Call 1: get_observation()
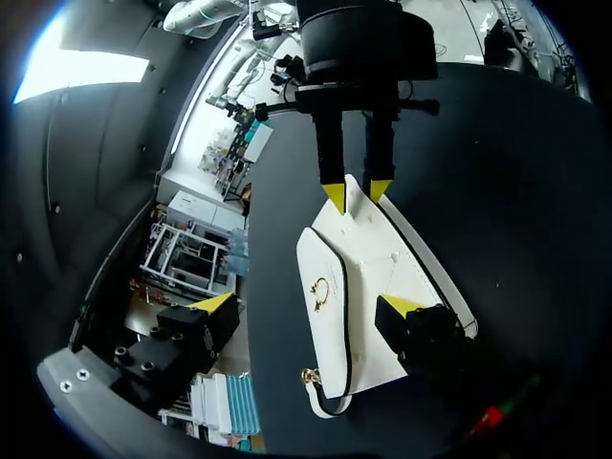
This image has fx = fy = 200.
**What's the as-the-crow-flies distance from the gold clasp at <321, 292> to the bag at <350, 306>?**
about 0.04 meters

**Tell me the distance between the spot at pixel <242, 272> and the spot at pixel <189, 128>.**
about 4.42 meters

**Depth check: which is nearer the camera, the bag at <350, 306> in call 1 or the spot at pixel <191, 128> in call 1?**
the bag at <350, 306> in call 1

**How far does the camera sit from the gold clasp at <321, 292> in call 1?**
about 0.19 meters

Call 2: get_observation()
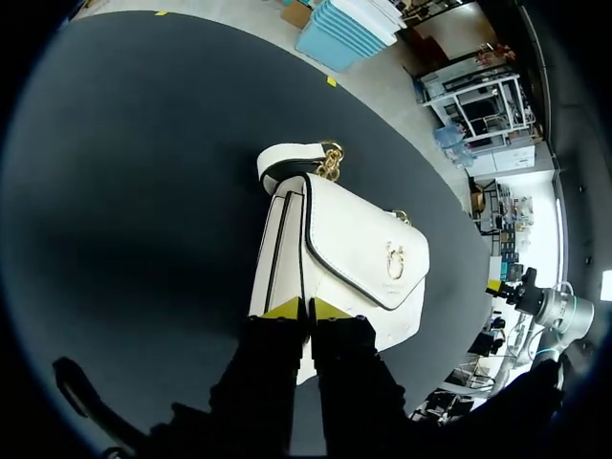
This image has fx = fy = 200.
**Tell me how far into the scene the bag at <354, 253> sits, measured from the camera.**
about 0.14 meters

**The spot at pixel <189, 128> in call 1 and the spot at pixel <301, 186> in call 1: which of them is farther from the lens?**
the spot at pixel <189, 128> in call 1

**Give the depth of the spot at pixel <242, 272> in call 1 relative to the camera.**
about 3.23 meters

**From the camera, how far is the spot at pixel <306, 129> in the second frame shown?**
about 0.20 meters

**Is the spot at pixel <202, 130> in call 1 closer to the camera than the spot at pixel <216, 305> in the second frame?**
no

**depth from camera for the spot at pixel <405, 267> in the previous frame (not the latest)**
about 0.12 meters

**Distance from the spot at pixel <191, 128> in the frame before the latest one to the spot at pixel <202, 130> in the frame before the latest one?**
about 0.33 meters

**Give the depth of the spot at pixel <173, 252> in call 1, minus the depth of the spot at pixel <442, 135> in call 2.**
0.98 meters

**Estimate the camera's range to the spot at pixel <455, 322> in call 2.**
about 0.47 meters

